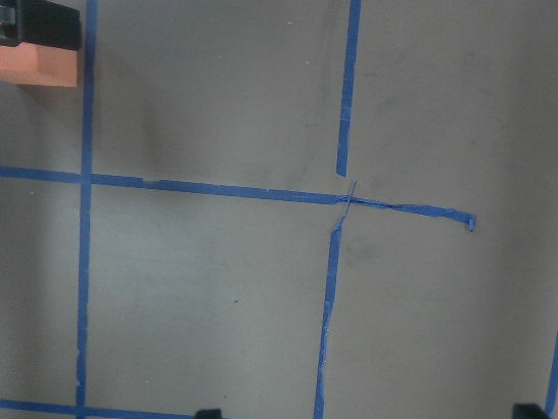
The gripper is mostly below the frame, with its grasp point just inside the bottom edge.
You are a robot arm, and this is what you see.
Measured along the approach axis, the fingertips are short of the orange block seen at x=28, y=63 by 240 mm.
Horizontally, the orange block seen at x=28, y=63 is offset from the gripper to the left.
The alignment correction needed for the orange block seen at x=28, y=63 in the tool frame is 258 mm to the left and 182 mm up.
